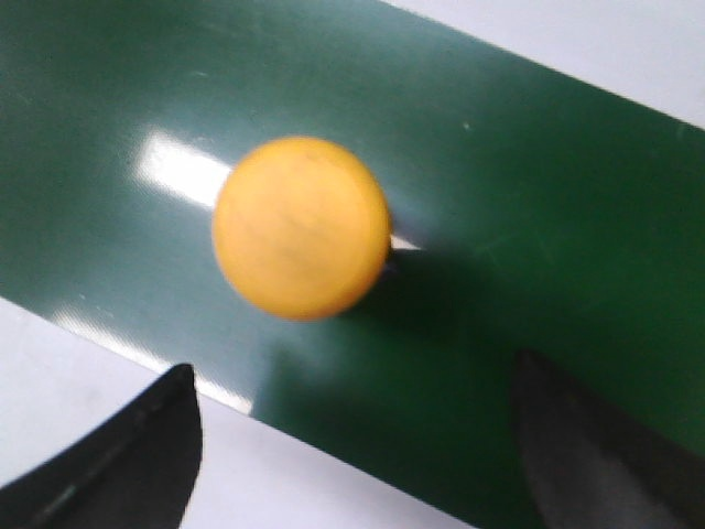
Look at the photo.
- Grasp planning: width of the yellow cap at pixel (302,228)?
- 1.3 in
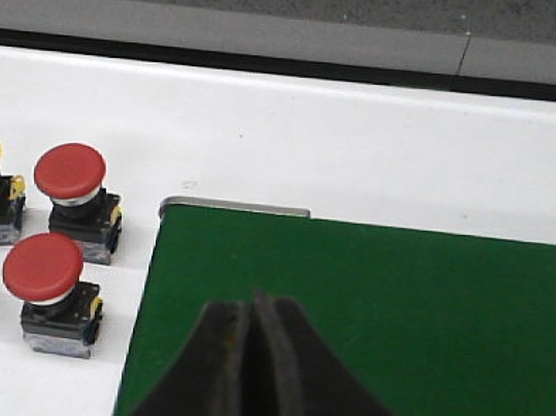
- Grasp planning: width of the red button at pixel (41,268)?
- 1.4 in
